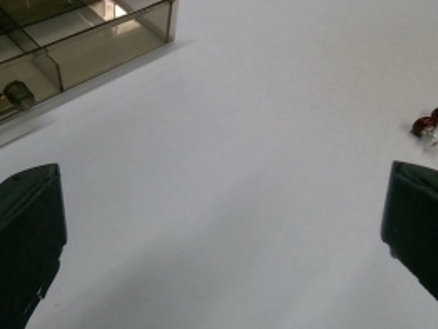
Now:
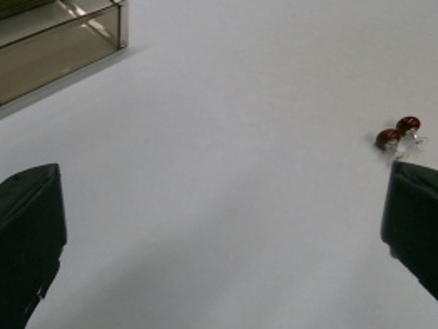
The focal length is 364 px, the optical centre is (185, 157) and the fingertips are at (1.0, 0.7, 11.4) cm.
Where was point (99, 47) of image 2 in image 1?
[149, 40]
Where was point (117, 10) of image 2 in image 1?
[169, 5]
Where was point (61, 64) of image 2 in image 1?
[116, 55]
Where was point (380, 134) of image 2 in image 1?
[416, 122]
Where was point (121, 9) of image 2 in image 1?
[172, 4]
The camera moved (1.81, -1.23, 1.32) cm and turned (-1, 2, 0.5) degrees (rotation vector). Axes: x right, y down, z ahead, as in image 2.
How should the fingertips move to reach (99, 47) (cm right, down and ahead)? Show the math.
Match in image 1: (149, 40)
Lens distortion: small
Corrected for the turn = (149, 40) rotated by (1, -2, -0.5) degrees = (135, 33)
Shift in x = 135 - 99 = 36 px
Pixels from centre = 135 - 185 = -50 px
Depth = (focal length · move right - pixels from centre · move ahead) / shift = (364 · 1.81 - (-50) · 1.32) / 36 = (658.84 - (-66)) / 36 = 724.84 / 36 = 20.1 cm
Right of the camera = (x - centre x) · depth / focal length = (99 - 185) · 20.1 / 364 = -4.7 cm
Down from the camera = (y - centre y) · depth / focal length = (47 - 157) · 20.1 / 364 = -6.1 cm
From the fingertips = (right, down, depth) - fingertips = (-4.7, -6.1, 20.1) - (1.0, 0.7, 11.4) = (-5.7, -6.8, 8.7) cm
Would the fingertips close on that exact spot? no
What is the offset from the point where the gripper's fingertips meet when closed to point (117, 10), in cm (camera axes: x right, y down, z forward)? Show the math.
Match in image 1: (169, 5)
Lens distortion: small
Corrected for the turn = (169, 5) rotated by (1, -2, -0.5) degrees = (155, -3)
Shift in x = 155 - 117 = 38 px
Pixels from centre = 155 - 185 = -30 px
Depth = (focal length · move right - pixels from centre · move ahead) / shift = (364 · 1.81 - (-30) · 1.32) / 38 = (658.84 - (-39.6)) / 38 = 698.44 / 38 = 18.4 cm
Right of the camera = (x - centre x) · depth / focal length = (117 - 185) · 18.4 / 364 = -3.4 cm
Down from the camera = (y - centre y) · depth / focal length = (10 - 157) · 18.4 / 364 = -7.4 cm
From the fingertips = (right, down, depth) - fingertips = (-3.4, -7.4, 18.4) - (1.0, 0.7, 11.4) = (-4.4, -8.1, 7.0) cm
Would the fingertips close on that exact spot? no
